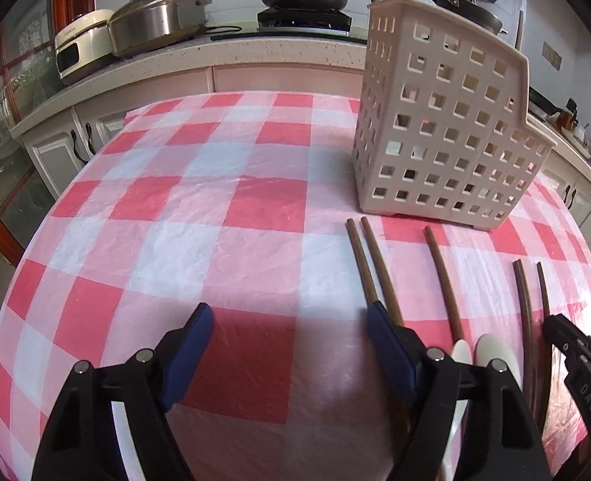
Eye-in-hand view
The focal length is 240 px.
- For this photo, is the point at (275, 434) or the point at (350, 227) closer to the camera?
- The point at (275, 434)
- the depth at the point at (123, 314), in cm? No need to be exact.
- About 12cm
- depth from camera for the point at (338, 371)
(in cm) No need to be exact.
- About 11cm
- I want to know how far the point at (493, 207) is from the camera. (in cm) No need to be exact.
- About 15cm
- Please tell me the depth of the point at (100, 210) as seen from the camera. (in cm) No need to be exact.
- About 17cm
